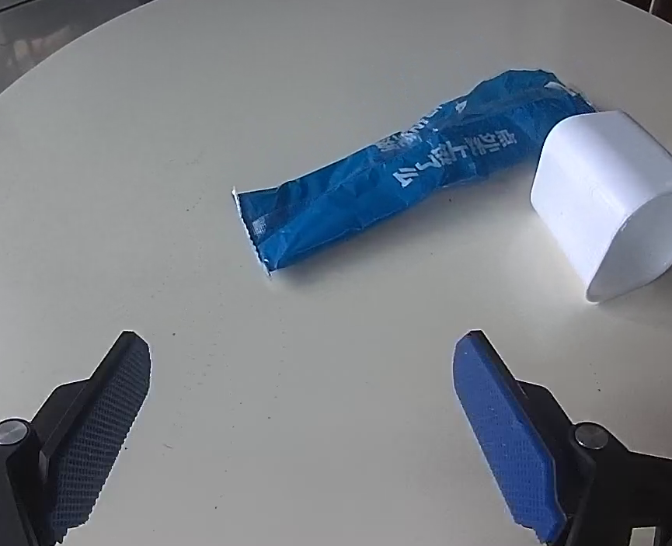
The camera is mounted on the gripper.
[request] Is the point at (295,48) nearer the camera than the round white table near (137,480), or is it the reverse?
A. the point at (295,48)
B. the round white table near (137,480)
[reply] B
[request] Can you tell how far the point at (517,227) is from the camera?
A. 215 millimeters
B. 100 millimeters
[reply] A
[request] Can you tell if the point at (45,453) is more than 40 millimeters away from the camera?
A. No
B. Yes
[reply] B
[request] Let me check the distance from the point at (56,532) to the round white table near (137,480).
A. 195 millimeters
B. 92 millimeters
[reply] B
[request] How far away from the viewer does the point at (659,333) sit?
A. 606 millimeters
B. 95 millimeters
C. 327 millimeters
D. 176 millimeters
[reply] D
